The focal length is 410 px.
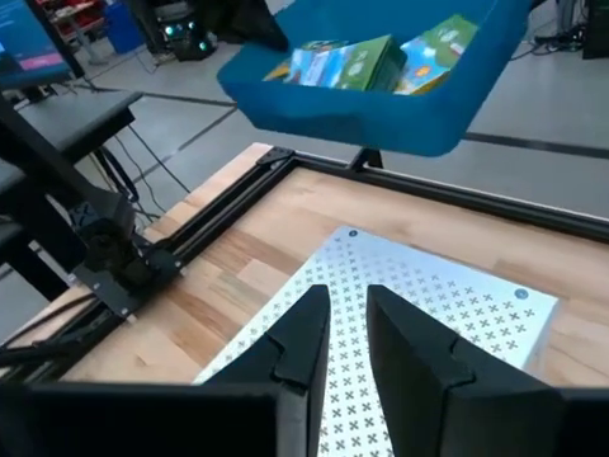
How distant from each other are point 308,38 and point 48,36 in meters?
0.560

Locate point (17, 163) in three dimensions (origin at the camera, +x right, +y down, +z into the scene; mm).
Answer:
(-360, -82, 517)

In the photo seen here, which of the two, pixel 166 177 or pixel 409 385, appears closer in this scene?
pixel 409 385

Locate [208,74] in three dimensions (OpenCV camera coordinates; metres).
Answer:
(-1.032, -1.664, 4.469)

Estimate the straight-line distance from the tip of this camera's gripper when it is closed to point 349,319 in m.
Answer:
0.264

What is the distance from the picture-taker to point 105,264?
2.016ft

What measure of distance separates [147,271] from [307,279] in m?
0.359

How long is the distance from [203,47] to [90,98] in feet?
13.905

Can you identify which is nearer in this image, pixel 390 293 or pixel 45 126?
pixel 390 293

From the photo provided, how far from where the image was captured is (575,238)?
0.522 m

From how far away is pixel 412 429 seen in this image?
0.071 meters

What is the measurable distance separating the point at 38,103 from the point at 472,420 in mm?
1622

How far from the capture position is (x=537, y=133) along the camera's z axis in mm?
2187

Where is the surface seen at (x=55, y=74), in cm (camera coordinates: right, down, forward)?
(-50.1, -31.0, 83.0)

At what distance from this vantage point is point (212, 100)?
384.1 cm

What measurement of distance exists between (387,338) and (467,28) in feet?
1.221

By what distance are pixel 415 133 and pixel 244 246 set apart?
435 millimetres

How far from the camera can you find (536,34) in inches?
118.58

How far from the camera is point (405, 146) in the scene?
344 millimetres

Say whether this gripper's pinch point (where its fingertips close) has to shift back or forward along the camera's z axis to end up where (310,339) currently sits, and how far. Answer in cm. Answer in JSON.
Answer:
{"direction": "back", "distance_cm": 3.5}

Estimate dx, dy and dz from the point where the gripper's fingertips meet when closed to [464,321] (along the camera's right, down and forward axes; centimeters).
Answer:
(11.7, 5.5, 21.8)

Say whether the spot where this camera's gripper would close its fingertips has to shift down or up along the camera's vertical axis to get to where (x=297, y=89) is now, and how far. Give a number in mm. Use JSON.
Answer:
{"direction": "up", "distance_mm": 142}

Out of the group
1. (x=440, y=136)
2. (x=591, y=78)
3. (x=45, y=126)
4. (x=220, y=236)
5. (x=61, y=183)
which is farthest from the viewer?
(x=591, y=78)

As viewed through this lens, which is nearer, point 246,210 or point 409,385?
point 409,385

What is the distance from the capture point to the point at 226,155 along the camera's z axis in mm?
2984

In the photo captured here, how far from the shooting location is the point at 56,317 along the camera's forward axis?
698 mm

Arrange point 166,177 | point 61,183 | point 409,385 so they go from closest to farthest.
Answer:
point 409,385 < point 61,183 < point 166,177
